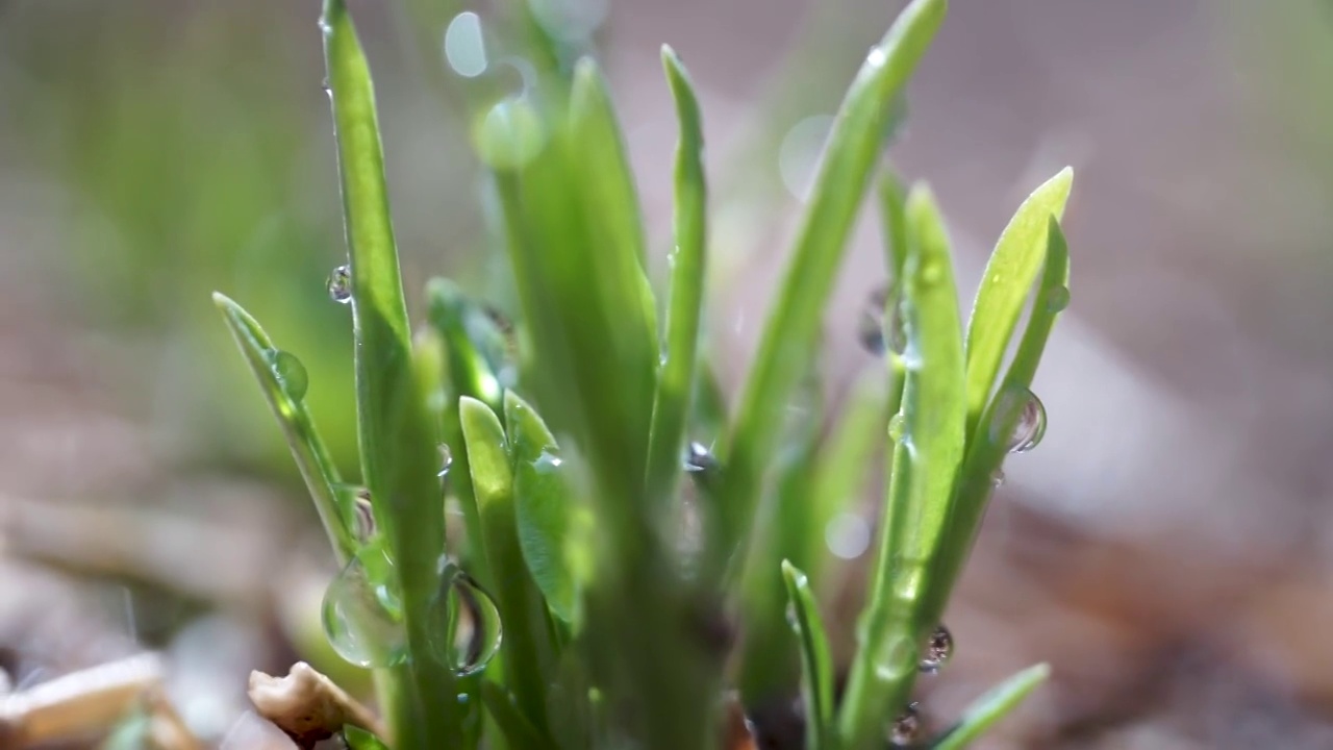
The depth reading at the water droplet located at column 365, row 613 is 3.6 inches.
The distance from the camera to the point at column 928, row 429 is 3.5 inches.
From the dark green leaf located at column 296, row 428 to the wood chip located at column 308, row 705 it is 0.6 inches.
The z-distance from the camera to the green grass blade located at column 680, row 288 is 3.5 inches.
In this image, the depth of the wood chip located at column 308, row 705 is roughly 3.8 inches.
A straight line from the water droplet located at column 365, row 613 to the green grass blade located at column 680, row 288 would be 1.0 inches long.
